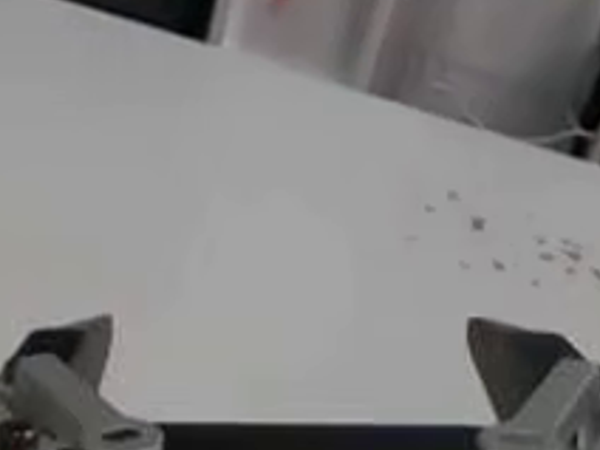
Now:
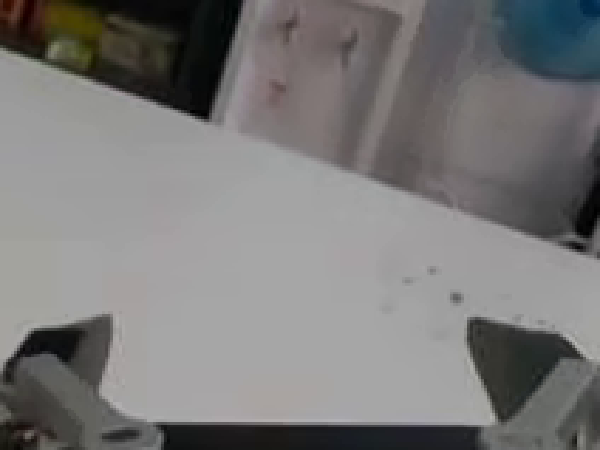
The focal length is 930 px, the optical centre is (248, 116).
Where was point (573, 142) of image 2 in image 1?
[578, 34]
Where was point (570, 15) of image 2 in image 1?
out of view
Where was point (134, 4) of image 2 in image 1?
out of view
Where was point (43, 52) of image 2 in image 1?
out of view
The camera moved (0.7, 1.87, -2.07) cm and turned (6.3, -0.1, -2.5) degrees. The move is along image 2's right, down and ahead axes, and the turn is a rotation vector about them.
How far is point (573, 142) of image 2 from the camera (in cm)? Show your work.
Same point in image 1: (578, 34)
Lens distortion: small
Without the rotation = (578, 34) rotated by (-6.3, 0.1, 2.5) degrees = (580, 151)
Disparity in y = 151 − 142 = 9 px, too small to triangulate
Depth by eye ≈ 196.4 cm
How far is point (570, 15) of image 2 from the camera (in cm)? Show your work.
Same point in image 1: out of view, so can't triangulate
Depth by eye ≈ 146.5 cm
